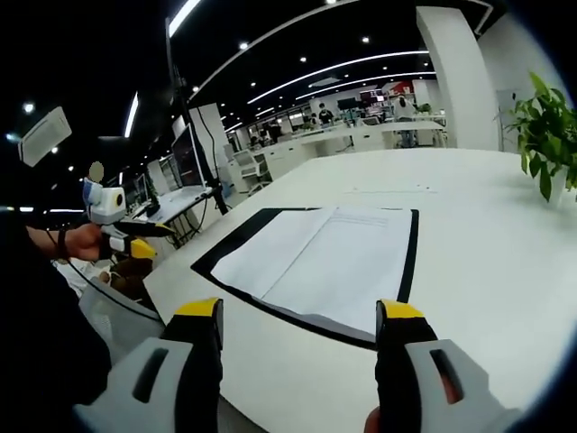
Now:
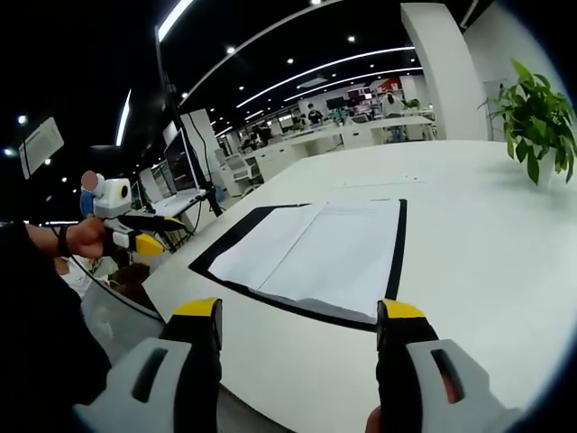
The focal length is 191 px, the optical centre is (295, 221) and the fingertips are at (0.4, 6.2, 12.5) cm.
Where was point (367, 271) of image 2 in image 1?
[376, 287]
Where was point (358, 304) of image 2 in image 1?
[364, 322]
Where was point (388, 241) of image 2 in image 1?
[398, 253]
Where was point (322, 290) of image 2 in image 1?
[328, 305]
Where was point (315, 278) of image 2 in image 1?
[321, 289]
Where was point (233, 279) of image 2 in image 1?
[236, 284]
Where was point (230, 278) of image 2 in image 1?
[233, 283]
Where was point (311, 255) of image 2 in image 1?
[319, 265]
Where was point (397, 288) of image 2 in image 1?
[406, 300]
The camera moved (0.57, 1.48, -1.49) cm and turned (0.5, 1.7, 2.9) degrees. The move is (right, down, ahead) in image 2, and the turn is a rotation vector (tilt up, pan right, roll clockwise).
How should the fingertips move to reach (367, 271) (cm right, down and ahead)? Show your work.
In image 1: (376, 287)
Lens distortion: too large to triangulate
Depth ≈ 24.1 cm
Right of the camera ≈ 9.9 cm
Down from the camera ≈ 6.9 cm
Offset = (right, down, depth) - fingertips = (9.9, 6.9, 24.1) - (0.4, 6.2, 12.5) = (9.5, 0.7, 11.6) cm
Between the fingers? no
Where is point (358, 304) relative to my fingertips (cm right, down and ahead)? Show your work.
In image 1: (364, 322)
Lens distortion: too large to triangulate
Depth ≈ 20.1 cm
Right of the camera ≈ 7.4 cm
Down from the camera ≈ 9.8 cm
Offset = (right, down, depth) - fingertips = (7.4, 9.8, 20.1) - (0.4, 6.2, 12.5) = (7.0, 3.6, 7.6) cm
Between the fingers? no
